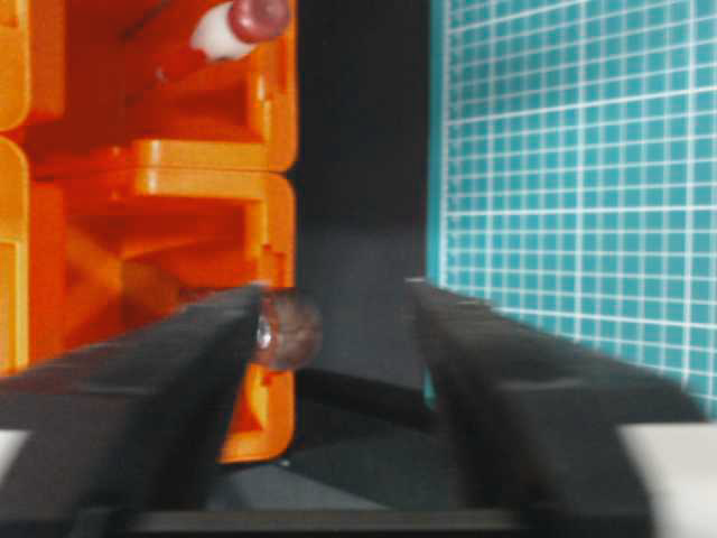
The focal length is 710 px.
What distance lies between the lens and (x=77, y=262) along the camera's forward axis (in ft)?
1.20

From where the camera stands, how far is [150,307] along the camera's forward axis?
0.37 meters

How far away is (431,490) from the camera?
1.304ft

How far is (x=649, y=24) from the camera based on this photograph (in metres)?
0.32

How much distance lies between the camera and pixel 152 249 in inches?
14.52

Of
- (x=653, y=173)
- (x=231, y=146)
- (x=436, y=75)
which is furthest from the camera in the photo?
(x=436, y=75)

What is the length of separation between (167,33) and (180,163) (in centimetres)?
13.8

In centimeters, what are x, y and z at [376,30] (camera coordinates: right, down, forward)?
(1.9, -14.3, 43.6)

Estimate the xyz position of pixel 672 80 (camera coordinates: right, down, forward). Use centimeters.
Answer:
(14.5, -8.2, 31.4)

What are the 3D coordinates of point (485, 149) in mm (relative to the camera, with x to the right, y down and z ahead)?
(75, -61, 380)

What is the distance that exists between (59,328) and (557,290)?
230mm

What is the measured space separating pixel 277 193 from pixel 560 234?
0.513 ft

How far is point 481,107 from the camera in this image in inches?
15.04

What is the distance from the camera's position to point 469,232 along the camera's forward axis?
1.266ft

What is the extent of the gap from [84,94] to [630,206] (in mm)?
279

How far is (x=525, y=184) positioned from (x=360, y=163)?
118 millimetres

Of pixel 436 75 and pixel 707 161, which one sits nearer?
pixel 707 161

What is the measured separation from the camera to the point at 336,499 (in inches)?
17.52

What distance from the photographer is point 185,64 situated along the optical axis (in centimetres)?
29.3

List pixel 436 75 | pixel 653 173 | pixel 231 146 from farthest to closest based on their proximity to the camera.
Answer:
pixel 436 75 > pixel 653 173 > pixel 231 146

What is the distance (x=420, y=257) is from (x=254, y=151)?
0.17 metres

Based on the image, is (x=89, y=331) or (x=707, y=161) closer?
(x=707, y=161)

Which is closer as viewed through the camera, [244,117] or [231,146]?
[231,146]
